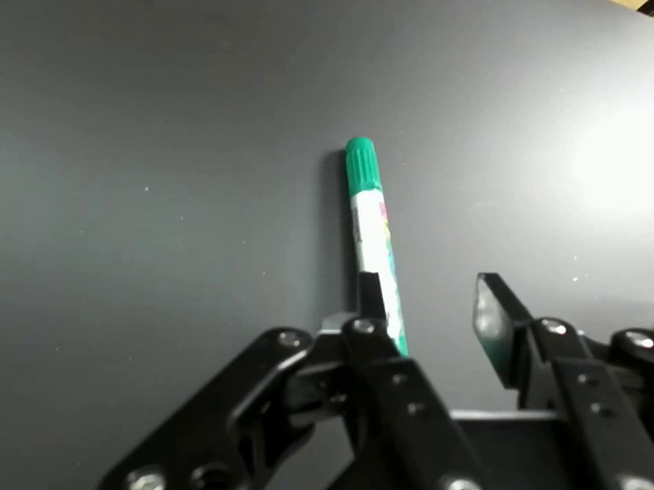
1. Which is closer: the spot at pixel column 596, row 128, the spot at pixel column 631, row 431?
The spot at pixel column 631, row 431
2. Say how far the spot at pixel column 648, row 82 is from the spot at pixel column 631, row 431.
0.34 m
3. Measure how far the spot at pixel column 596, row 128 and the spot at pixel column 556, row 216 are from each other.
0.07 m
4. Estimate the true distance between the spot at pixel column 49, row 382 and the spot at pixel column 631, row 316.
0.31 m
